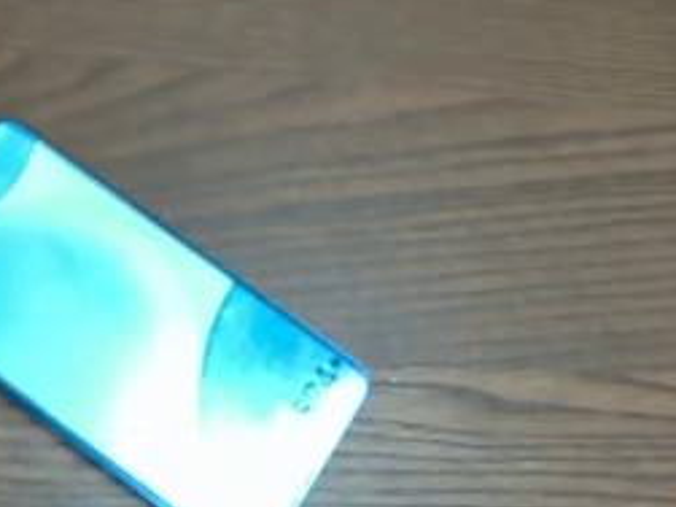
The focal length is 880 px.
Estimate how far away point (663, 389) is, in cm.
32.4
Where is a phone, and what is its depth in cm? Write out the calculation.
Pixel: (192, 386)
Edge pixels: (49, 421), (182, 239)
Span in the image = sqrt((182 - 49)**2 + (421 - 239)**2) = 225 px
Physical span ~ 7.3 cm
Depth = focal length * physical span / span in the image = 880 * 7.3 / 225 = 28.6 cm
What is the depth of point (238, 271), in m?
0.31
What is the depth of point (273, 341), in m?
0.29
